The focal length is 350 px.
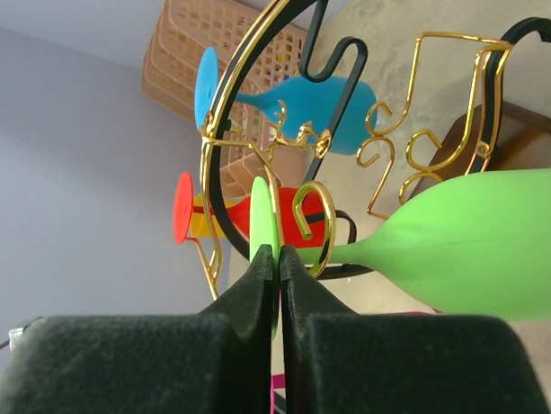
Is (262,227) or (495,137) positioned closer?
(262,227)

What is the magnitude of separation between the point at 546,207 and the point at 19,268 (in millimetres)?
918

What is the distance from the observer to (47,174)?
2.614 feet

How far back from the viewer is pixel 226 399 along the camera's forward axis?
1.46 inches

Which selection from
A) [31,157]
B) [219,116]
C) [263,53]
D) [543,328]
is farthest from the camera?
[31,157]

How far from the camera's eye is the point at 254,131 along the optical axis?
0.746 metres

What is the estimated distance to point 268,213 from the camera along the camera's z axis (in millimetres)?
156

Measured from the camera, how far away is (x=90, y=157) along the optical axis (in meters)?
0.843

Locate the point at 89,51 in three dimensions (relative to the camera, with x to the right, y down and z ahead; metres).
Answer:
(-0.441, -0.367, 0.838)

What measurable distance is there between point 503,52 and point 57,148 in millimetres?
868

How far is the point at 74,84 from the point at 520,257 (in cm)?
95.3

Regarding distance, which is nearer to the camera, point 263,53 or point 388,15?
point 388,15

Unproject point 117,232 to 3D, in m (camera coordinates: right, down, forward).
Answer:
(-0.386, 0.063, 0.861)

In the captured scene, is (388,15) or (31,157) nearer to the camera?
(388,15)

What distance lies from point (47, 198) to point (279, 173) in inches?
21.37

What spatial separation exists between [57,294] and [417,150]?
80.4 centimetres

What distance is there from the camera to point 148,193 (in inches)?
35.54

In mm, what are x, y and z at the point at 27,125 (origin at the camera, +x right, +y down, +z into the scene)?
(-552, -181, 785)

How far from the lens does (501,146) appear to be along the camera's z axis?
33.3cm

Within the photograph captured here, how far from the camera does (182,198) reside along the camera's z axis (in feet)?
1.249

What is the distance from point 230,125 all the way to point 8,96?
0.793m

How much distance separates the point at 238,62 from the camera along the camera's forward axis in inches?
8.28

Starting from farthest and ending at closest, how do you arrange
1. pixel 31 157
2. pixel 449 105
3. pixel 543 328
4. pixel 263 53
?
pixel 31 157 → pixel 263 53 → pixel 449 105 → pixel 543 328
